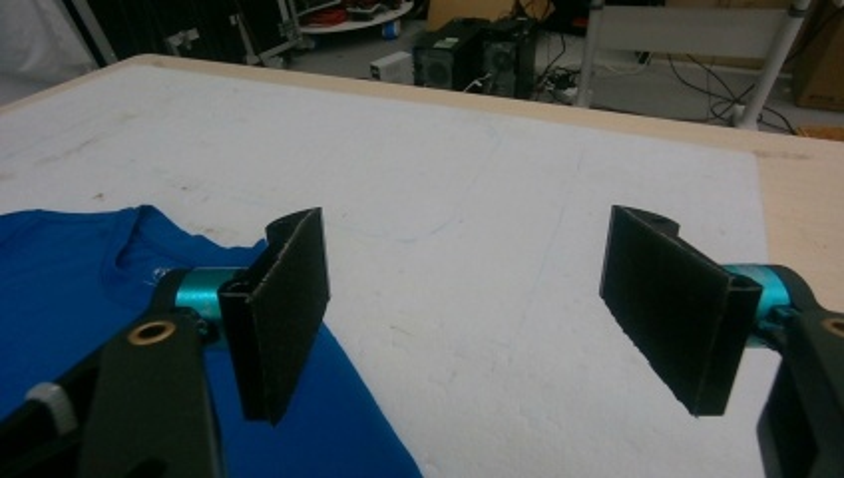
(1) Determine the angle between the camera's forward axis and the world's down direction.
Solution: 49°
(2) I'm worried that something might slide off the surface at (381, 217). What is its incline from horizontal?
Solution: 0°
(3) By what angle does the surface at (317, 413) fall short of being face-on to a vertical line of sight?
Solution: 1°
